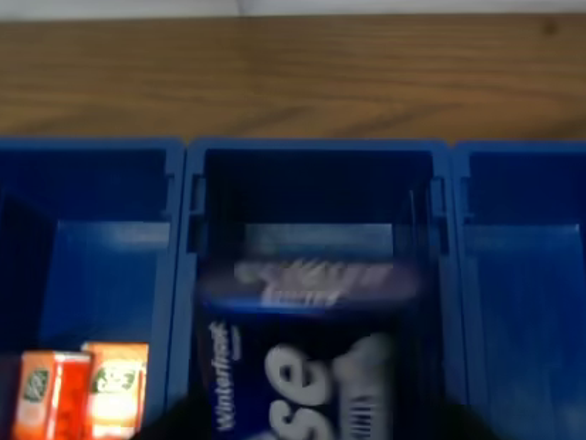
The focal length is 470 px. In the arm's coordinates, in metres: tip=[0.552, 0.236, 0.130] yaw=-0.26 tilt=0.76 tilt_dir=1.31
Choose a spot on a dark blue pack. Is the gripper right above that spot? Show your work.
Dark blue pack: pixel (312, 408)
Where the gripper would land: (323, 398)
Gap right in the picture: about -0.002 m
Gap up in the picture: about -0.001 m
Picture right, in the arm's axes = (cos(yaw), sin(yaw)) = (cos(-0.26), sin(-0.26)) = (0.966, -0.257)
Picture up, in the arm's axes = (-sin(yaw), cos(yaw)) = (0.257, 0.966)
Move = gap right * picture right + gap up * picture up = -0.002 * (0.966, -0.257) + (-0.001) * (0.257, 0.966) = (-0.002, 0.000) m
New position = tip + move = (0.552, 0.236) + (-0.002, 0.000) = (0.550, 0.236) m
Distance to move = sqrt((-0.002)^2 + 0.000^2) = 0.002 m
Lined up (within 0.02 m)? 0.002 < 0.02, so yes
